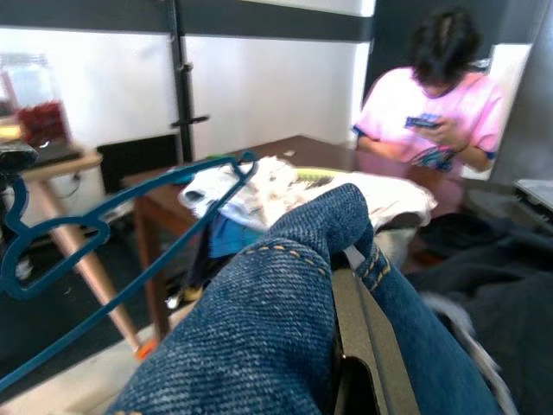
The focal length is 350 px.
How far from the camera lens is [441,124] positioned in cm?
104.3

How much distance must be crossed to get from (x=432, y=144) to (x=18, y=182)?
111.3 centimetres

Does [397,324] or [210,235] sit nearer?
[397,324]

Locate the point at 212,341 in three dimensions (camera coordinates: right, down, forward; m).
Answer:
(-0.012, 0.025, 0.064)

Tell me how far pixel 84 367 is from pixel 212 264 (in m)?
0.923

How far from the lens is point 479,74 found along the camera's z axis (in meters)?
1.054

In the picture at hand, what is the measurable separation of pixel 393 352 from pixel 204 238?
0.467m

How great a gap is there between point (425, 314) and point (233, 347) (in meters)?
0.085

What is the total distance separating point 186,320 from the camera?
7.1 centimetres

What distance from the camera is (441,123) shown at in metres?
1.043

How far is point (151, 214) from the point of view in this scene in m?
0.721

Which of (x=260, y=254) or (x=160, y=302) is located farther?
(x=160, y=302)

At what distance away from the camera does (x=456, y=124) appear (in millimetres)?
1056

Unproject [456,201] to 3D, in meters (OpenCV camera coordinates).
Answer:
(0.374, -0.005, 0.728)

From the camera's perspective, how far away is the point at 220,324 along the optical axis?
0.066m

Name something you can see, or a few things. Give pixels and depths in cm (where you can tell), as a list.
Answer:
- denim (276, 328): 6.5 cm
- hanger (104, 232)

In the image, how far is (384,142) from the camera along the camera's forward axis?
119.4cm

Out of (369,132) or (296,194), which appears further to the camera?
(369,132)
